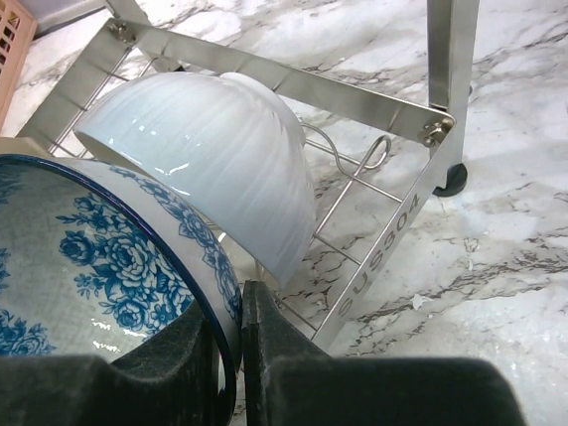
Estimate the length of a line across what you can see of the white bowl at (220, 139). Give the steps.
Physical size ≈ 9.1 cm
Opposite edges: (126, 83), (314, 215)
Size in pixels = √((314 - 126)² + (215 - 83)²) = 230 px
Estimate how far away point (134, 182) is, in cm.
10.8
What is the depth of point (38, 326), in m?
0.161
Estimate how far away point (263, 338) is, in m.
0.090
